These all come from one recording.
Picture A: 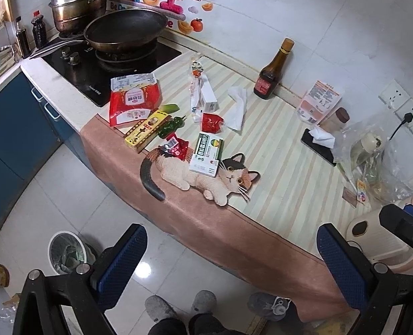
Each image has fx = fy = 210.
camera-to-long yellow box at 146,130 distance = 504 millimeters
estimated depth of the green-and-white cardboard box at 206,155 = 491 millimeters
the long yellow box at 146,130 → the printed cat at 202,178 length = 191 millimeters
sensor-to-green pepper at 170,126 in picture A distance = 532 millimeters
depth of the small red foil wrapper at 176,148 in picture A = 502 millimeters
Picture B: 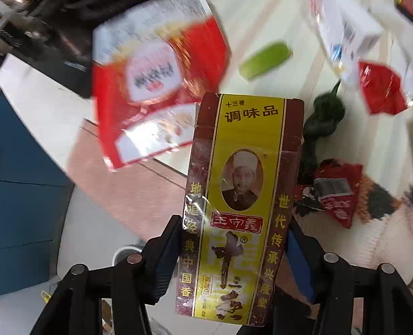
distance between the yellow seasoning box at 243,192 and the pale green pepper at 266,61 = 156 millimeters
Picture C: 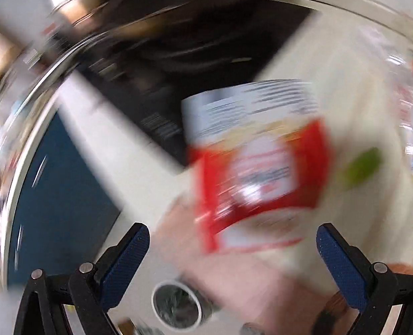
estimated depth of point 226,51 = 307 millimeters
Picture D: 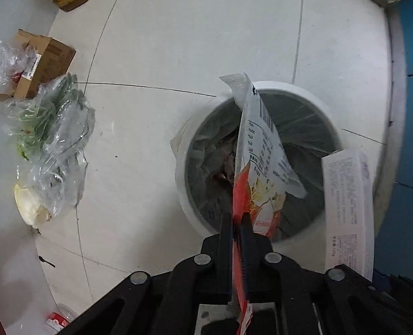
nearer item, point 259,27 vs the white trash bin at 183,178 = the white trash bin at 183,178
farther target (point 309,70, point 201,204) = point 309,70
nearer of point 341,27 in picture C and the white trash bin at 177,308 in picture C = point 341,27 in picture C
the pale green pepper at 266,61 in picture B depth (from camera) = 185 millimeters
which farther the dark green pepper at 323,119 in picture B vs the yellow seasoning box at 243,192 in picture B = the dark green pepper
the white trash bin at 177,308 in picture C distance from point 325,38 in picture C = 1078 millimeters
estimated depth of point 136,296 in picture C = 1039 millimeters
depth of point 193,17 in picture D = 446 millimeters
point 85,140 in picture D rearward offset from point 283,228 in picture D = 209 millimeters
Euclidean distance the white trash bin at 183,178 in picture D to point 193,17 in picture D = 461 millimeters
